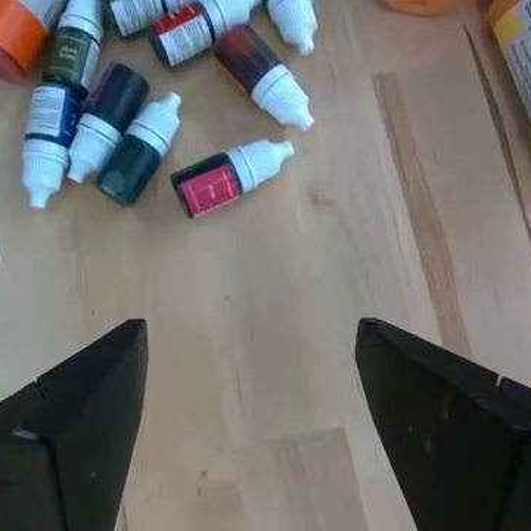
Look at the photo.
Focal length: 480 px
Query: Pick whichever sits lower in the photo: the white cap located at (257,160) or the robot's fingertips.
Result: the robot's fingertips
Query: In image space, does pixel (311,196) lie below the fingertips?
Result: no
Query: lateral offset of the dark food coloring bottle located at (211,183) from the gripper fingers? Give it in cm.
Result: 1.3 left
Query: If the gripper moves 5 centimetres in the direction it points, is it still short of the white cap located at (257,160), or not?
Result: yes
